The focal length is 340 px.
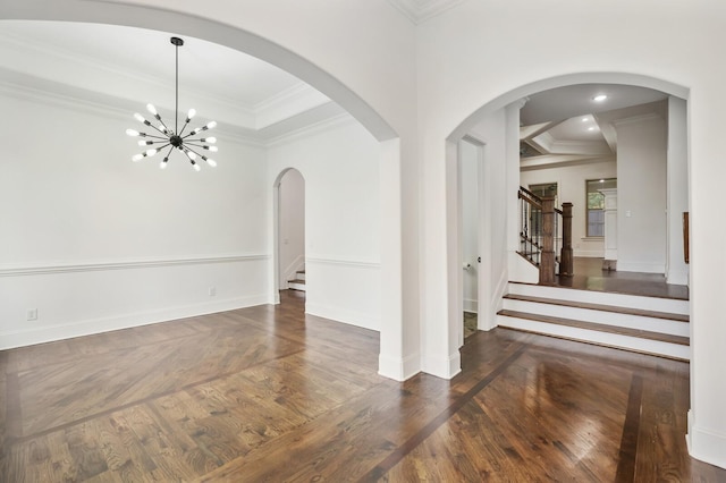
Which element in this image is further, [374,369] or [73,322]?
[73,322]

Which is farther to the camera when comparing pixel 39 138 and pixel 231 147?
pixel 231 147

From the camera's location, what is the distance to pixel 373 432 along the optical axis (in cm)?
230

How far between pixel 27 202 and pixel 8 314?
4.51 ft

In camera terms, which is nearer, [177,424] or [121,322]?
[177,424]

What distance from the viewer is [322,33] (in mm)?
2459

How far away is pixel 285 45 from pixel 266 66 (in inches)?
93.7

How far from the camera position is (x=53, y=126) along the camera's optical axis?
4.37m

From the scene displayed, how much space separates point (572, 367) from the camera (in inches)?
130

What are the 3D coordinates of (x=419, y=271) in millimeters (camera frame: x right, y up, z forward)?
(549, -294, 3314)

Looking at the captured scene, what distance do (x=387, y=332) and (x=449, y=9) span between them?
3.01 meters

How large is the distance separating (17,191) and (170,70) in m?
2.36

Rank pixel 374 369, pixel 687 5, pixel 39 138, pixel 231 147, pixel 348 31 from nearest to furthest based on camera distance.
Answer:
1. pixel 687 5
2. pixel 348 31
3. pixel 374 369
4. pixel 39 138
5. pixel 231 147

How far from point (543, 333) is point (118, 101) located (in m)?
6.35

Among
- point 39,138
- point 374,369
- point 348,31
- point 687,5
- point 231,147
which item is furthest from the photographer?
point 231,147

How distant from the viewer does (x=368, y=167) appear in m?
4.86

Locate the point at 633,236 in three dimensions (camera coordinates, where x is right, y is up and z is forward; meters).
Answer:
(5.42, 0.10, 6.80)

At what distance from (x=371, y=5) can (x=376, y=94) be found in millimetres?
758

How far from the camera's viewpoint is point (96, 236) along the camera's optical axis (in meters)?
4.71

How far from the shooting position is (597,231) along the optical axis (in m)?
10.4

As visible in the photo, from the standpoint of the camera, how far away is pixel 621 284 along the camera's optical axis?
5035 millimetres

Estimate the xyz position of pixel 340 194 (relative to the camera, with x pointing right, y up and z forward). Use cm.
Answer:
(-34, 73, 526)

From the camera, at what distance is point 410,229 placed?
3205mm
